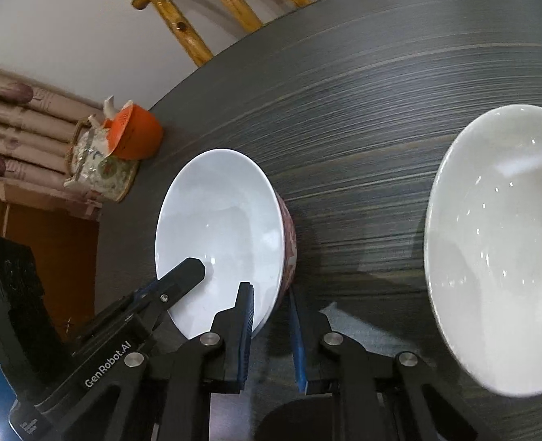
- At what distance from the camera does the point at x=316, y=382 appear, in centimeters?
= 6.4
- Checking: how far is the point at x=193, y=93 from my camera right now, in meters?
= 0.311
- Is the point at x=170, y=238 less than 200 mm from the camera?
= yes
